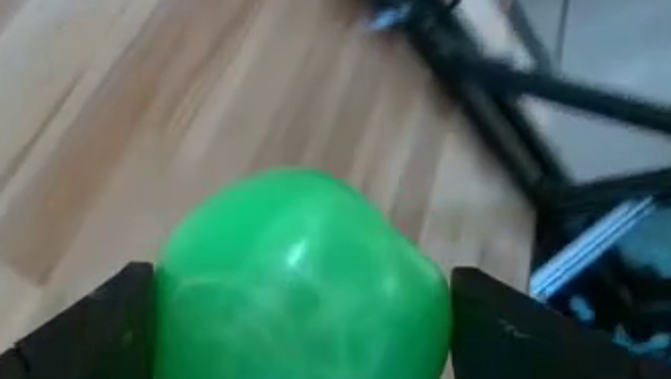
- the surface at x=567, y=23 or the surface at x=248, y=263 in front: the surface at x=248, y=263
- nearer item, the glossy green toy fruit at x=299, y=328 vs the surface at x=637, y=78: the glossy green toy fruit at x=299, y=328
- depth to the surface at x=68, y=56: 34.3 cm
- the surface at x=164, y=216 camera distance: 37.5 cm
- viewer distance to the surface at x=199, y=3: 42.9 cm
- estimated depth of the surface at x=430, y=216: 60.2 cm
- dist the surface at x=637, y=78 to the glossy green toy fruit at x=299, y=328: 438.5 cm
